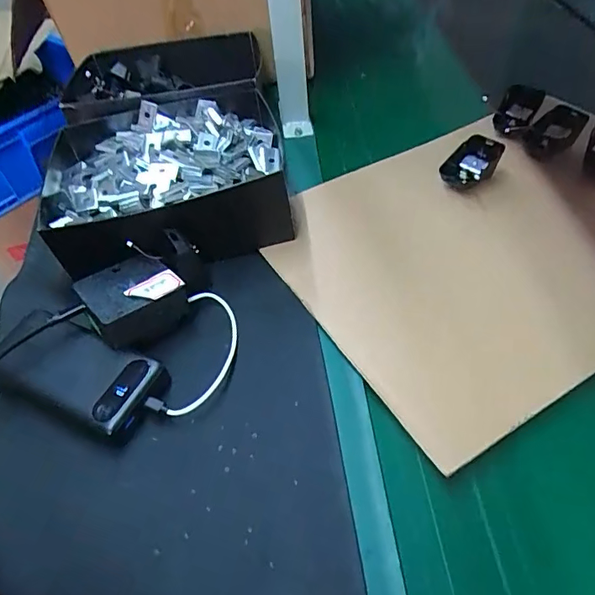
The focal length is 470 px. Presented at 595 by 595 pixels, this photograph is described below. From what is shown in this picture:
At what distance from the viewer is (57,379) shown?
1.302 ft

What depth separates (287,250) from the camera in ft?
1.68

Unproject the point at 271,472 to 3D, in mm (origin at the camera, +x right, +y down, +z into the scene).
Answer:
(-20, 133, 358)

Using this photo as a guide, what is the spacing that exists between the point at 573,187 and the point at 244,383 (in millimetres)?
428

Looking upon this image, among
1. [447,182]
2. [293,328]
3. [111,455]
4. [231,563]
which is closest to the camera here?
[231,563]

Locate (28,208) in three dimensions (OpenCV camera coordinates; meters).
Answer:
(-0.618, -0.203, 1.086)

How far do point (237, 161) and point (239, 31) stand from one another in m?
0.33

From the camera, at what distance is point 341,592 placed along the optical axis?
0.30m

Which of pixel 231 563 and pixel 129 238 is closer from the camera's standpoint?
pixel 231 563

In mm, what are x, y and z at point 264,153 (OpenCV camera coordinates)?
(-35, -153, 501)

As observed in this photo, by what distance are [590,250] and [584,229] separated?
26 millimetres

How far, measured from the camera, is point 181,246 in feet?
1.43

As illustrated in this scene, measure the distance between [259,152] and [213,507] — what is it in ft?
1.14

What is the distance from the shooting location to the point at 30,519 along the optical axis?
357 millimetres

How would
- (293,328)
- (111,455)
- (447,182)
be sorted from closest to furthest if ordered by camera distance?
1. (111,455)
2. (293,328)
3. (447,182)

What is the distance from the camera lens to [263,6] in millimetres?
616

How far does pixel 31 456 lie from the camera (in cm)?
38.8

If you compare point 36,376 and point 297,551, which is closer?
point 297,551

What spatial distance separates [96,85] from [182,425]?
46.3 cm

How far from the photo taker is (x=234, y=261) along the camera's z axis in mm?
501

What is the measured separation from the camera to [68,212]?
46.3 cm

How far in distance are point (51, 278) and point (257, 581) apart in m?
0.37
